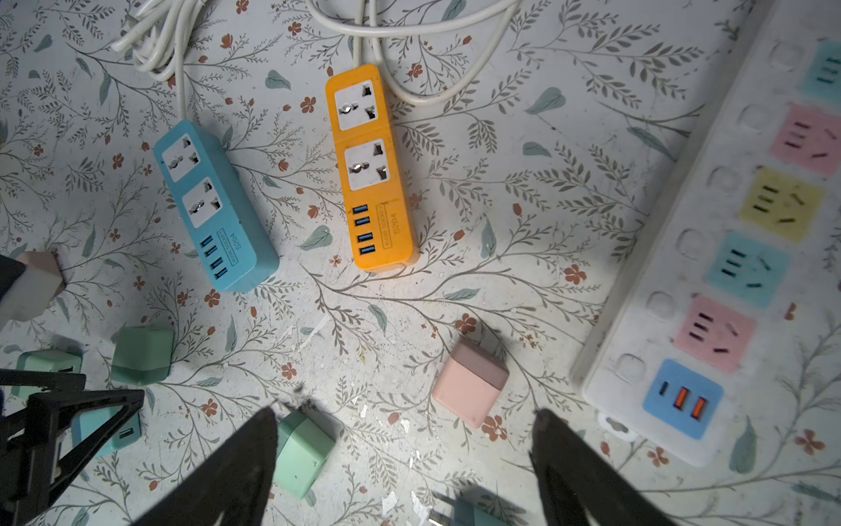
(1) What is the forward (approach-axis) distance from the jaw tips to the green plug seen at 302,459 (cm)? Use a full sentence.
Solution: In the pointing direction, the distance still to close between the jaws and the green plug seen at 302,459 is 7.6 centimeters.
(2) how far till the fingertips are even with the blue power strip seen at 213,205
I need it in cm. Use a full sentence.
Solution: Along where the gripper points, the separation between its tips and the blue power strip seen at 213,205 is 19.7 centimeters.
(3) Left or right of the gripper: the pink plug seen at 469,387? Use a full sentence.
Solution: The side of the gripper that the pink plug seen at 469,387 is on is the right.
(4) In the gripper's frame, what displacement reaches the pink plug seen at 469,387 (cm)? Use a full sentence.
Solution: In the end effector's own frame, reaching the pink plug seen at 469,387 takes a move of 4.7 centimeters to the right, 8.4 centimeters down and 8.5 centimeters forward.
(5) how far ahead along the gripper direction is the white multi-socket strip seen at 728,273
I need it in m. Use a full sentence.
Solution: Ignoring sideways offset, the white multi-socket strip seen at 728,273 is ahead of the fingertips along the gripper's axis by 0.094 meters.
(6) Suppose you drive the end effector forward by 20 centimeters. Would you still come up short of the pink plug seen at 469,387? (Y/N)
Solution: N.
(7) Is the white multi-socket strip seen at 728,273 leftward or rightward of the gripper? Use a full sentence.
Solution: The white multi-socket strip seen at 728,273 is positioned to the gripper's right.
